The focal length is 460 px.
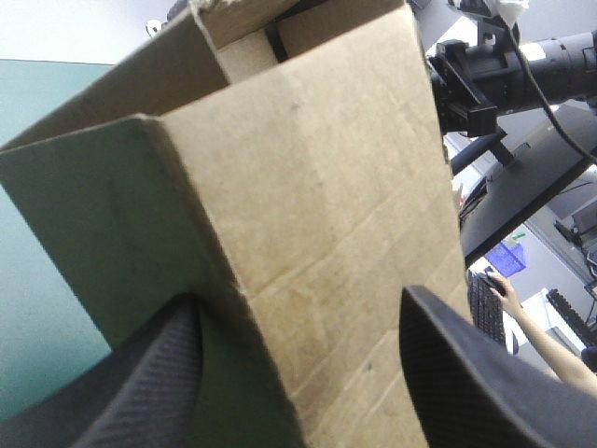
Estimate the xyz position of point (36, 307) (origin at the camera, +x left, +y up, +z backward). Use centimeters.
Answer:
(18.7, -7.7, -33.7)

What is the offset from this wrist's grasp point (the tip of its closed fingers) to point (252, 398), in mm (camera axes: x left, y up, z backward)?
(13, -23, -9)

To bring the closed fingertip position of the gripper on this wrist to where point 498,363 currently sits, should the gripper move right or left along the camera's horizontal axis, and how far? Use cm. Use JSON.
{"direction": "right", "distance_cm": 3.3}

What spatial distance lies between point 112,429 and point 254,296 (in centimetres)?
4.7

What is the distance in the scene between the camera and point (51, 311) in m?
0.342

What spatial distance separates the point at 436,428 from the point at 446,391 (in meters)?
0.013

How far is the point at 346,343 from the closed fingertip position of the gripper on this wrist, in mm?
27

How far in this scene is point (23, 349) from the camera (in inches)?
12.31

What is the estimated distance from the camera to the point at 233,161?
104mm

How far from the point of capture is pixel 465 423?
0.079 metres

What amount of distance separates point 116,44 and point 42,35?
0.120 metres

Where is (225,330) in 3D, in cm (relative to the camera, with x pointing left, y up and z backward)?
(1.8, -3.3, -11.8)

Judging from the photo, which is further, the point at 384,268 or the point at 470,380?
the point at 384,268

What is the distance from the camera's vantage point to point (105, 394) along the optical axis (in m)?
0.074

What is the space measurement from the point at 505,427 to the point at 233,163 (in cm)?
7.1

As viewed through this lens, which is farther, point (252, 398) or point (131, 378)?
point (252, 398)

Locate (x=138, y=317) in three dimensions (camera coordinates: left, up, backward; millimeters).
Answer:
(52, -39, -156)

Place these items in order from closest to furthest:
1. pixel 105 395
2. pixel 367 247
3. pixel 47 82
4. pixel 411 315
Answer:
pixel 105 395 → pixel 411 315 → pixel 367 247 → pixel 47 82

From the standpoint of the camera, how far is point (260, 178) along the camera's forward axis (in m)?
0.111

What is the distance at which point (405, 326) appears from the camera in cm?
11.3

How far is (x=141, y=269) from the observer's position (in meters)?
0.133

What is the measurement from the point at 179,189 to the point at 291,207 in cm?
3.4

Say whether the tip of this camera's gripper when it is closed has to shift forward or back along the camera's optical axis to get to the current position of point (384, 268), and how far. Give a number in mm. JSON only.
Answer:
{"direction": "forward", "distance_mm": 39}

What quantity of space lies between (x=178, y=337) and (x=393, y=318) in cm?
8.7

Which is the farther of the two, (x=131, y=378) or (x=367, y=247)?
(x=367, y=247)

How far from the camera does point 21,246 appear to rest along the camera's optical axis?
362 mm

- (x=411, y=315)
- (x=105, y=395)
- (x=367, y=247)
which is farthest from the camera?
(x=367, y=247)
